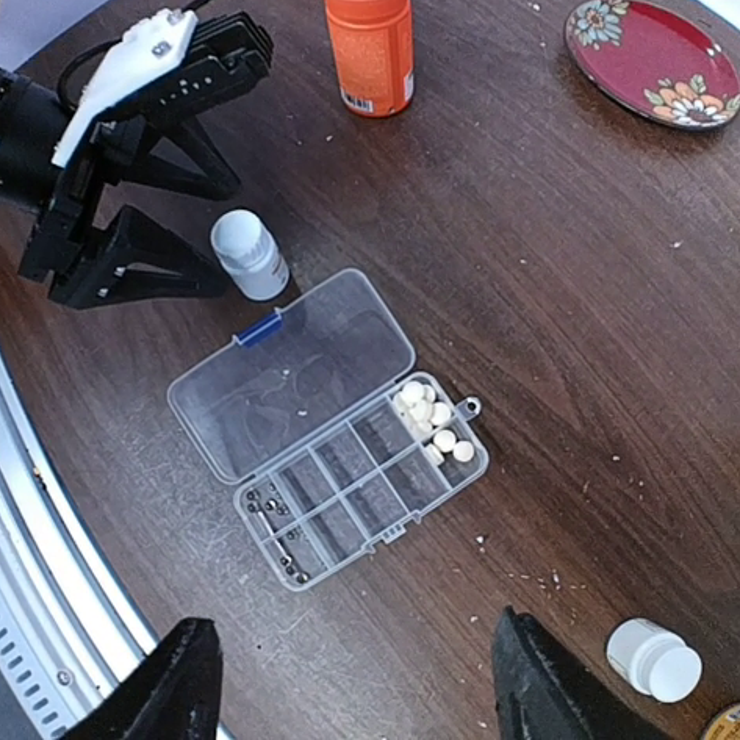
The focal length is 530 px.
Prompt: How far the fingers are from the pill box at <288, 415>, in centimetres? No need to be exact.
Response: Around 21 centimetres.

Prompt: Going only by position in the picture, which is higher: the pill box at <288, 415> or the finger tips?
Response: The pill box at <288, 415>.

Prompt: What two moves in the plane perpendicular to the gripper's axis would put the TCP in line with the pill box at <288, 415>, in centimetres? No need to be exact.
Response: Left 4 centimetres / down 6 centimetres.

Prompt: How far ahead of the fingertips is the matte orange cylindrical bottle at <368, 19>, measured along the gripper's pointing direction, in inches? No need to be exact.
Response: Around 10 inches.

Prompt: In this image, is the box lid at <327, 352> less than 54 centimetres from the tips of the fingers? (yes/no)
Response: Yes.

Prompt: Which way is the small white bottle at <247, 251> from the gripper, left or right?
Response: Left.

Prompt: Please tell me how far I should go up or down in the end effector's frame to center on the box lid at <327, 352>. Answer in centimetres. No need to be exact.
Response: Down 3 centimetres.

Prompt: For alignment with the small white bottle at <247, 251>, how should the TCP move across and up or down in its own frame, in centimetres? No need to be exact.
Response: Left 5 centimetres / up 3 centimetres.

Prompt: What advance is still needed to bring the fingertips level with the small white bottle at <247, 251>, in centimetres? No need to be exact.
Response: Around 21 centimetres.

